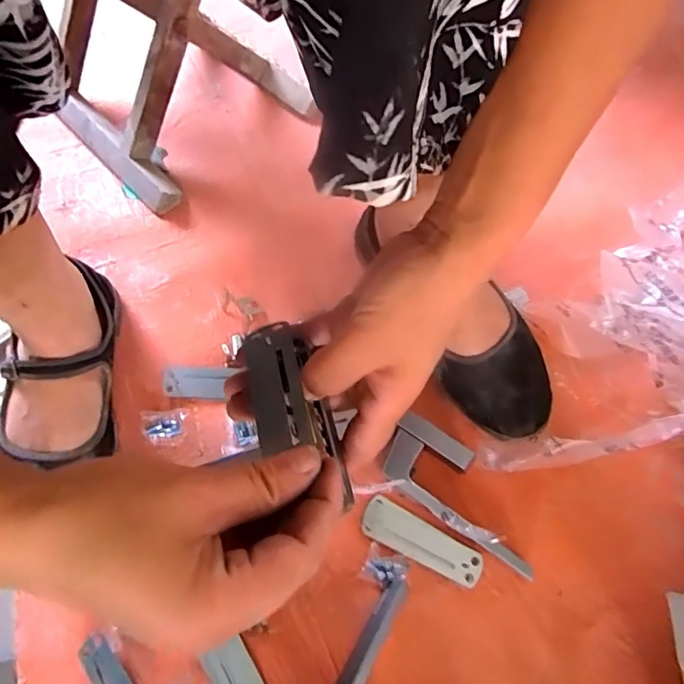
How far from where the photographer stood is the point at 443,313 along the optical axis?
0.24 metres

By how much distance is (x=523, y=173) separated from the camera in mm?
242

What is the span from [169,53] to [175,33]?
2.0 cm

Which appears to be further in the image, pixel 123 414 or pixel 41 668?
pixel 123 414

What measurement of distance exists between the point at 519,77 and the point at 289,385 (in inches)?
7.29

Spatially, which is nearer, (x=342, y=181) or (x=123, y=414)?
(x=342, y=181)

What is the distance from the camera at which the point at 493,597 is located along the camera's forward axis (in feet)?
1.28

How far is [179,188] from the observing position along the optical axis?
1.903ft

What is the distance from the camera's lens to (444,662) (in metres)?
0.37

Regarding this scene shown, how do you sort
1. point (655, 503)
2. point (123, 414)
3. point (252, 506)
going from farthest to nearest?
point (123, 414) > point (655, 503) > point (252, 506)

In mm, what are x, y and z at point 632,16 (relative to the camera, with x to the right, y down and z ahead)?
(125, -140, 222)

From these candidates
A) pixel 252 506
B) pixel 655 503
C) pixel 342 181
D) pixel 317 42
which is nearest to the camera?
pixel 342 181

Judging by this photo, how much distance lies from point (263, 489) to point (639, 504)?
1.155 feet

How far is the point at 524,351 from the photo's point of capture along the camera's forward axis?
1.450 ft

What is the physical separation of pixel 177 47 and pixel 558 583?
60.0 centimetres

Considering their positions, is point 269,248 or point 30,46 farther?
point 269,248

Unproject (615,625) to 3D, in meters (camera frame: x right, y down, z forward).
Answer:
(0.202, 0.210, 0.381)

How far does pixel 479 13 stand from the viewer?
0.693 ft

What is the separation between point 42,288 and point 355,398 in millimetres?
232

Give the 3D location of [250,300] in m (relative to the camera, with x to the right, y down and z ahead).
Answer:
(-0.091, -0.041, 0.509)

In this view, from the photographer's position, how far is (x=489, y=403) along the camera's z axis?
1.388 feet

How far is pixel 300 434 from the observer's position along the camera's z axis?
0.24m

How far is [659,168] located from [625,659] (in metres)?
0.46
